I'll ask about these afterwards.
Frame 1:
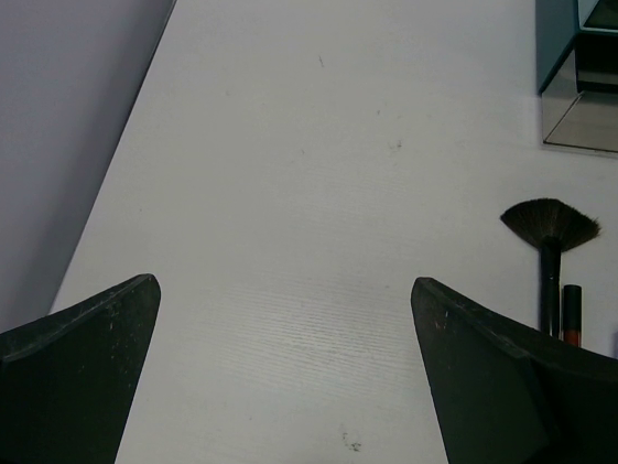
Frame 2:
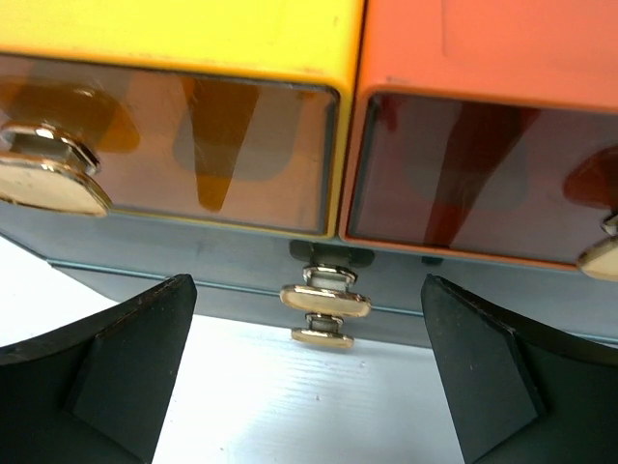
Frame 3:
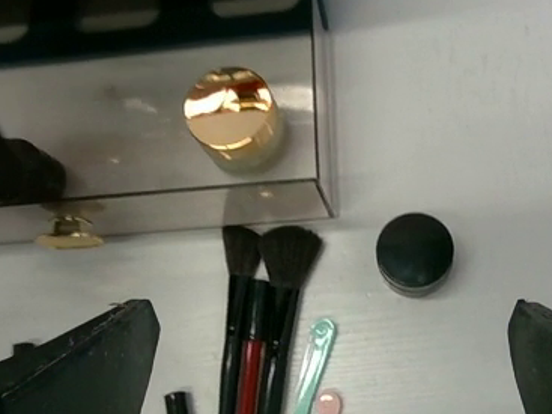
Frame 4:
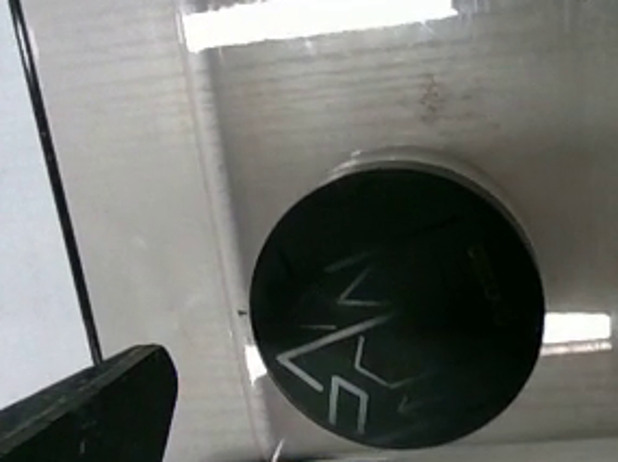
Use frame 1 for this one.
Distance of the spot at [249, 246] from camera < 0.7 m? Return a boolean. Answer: true
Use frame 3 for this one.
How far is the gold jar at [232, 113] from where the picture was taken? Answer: about 0.367 m
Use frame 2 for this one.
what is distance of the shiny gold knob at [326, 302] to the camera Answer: about 0.165 m
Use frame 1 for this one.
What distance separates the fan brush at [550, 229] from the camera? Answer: about 0.380 m
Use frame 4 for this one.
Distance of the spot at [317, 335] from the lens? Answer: about 0.177 m
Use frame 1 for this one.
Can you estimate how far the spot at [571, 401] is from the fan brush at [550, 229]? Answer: about 0.362 m
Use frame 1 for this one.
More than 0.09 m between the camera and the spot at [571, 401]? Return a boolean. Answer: false
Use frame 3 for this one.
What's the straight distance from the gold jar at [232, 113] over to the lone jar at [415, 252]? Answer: about 0.138 m
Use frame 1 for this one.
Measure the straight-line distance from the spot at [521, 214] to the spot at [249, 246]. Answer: about 0.248 m
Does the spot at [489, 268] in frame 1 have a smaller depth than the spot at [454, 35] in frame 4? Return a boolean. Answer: false
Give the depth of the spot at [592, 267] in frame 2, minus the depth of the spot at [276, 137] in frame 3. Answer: -0.283 m
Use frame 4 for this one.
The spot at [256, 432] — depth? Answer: about 0.225 m
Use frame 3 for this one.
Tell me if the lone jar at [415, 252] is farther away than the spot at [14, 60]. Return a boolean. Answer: false
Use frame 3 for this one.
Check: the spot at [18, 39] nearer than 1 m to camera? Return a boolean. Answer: true
